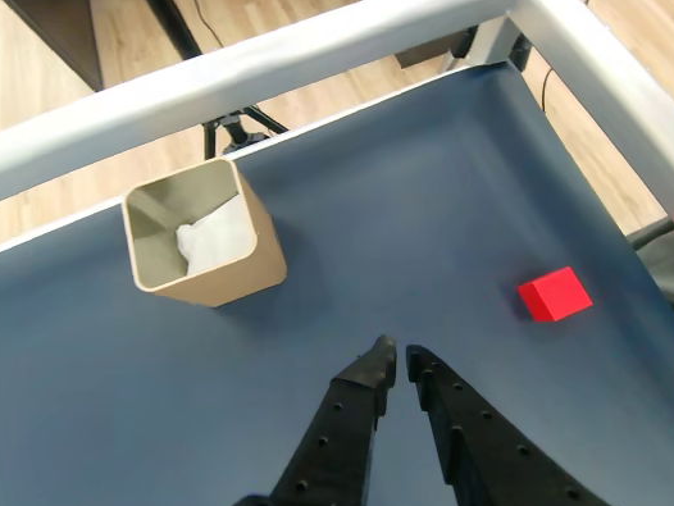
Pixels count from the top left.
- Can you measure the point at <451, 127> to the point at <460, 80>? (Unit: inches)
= 1.7
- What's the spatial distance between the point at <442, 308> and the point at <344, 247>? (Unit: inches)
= 3.2
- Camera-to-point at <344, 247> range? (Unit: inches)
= 9.2
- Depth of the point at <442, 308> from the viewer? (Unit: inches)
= 8.5
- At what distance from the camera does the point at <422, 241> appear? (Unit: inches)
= 9.0
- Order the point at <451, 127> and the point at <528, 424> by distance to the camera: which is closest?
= point at <528, 424>
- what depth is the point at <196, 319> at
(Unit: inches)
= 9.1
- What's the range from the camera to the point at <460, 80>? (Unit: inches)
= 9.9
